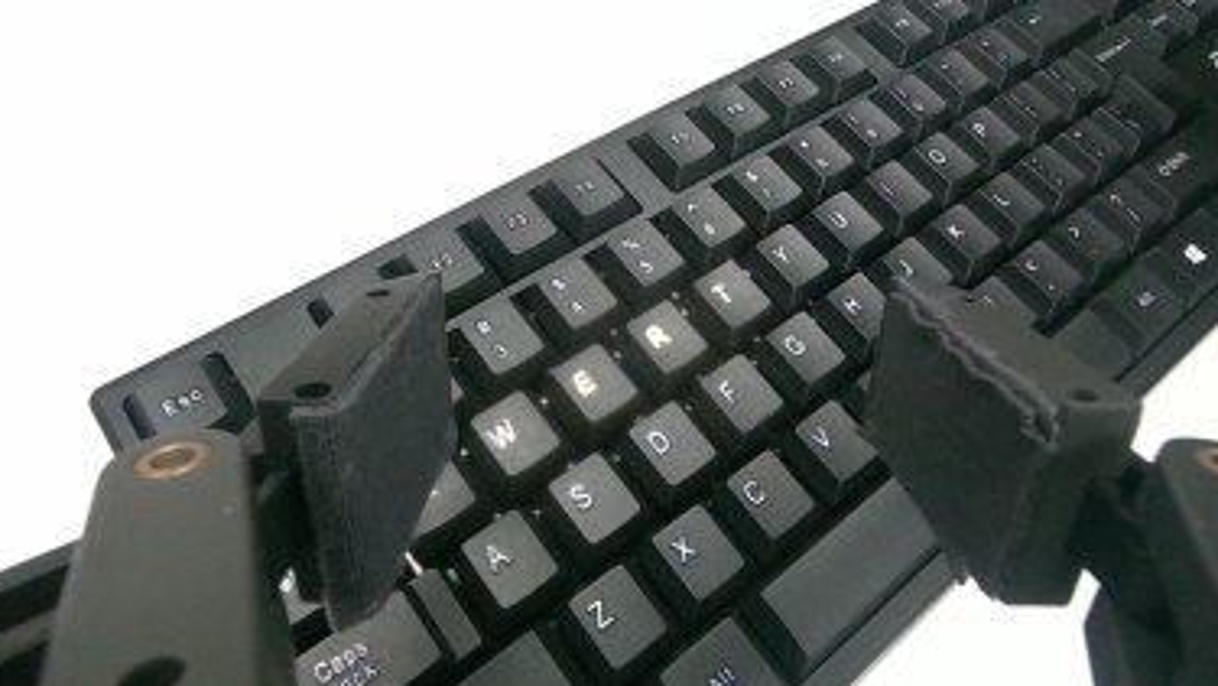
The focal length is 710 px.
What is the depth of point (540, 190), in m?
0.164
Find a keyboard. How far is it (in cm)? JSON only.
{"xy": [1037, 154], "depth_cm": 18.5}
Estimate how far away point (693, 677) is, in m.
0.121
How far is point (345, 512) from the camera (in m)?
0.076
